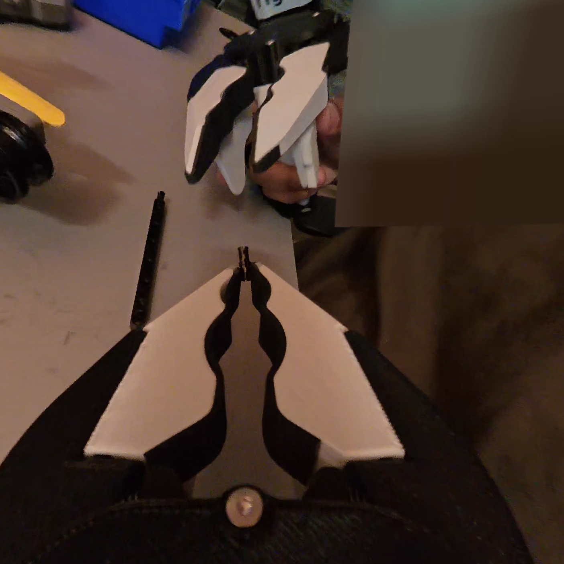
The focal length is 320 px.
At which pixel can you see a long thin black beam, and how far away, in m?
[149, 259], 0.197 m

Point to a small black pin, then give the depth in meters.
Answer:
(243, 257), 0.147 meters

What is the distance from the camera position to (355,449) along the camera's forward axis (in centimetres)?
6.5

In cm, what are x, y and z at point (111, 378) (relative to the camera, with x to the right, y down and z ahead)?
(-4.2, 2.4, 7.5)

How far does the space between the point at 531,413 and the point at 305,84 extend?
186mm

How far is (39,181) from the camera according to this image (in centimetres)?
13.6

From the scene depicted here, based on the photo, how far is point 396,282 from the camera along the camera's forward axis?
23.8 cm

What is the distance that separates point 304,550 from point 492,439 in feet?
0.519

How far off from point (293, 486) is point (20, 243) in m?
0.201

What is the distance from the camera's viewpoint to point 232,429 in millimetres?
167

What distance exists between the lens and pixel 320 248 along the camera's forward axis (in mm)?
297

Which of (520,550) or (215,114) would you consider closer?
(520,550)

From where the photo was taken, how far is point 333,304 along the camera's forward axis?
0.258m

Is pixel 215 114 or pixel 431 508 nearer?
pixel 431 508

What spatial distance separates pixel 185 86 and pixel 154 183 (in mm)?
167

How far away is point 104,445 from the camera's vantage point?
0.196 feet

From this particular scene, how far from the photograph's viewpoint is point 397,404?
0.075 meters

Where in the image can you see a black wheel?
(6, 154)

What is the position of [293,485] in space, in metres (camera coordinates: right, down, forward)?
(0.005, 0.108, 0.165)
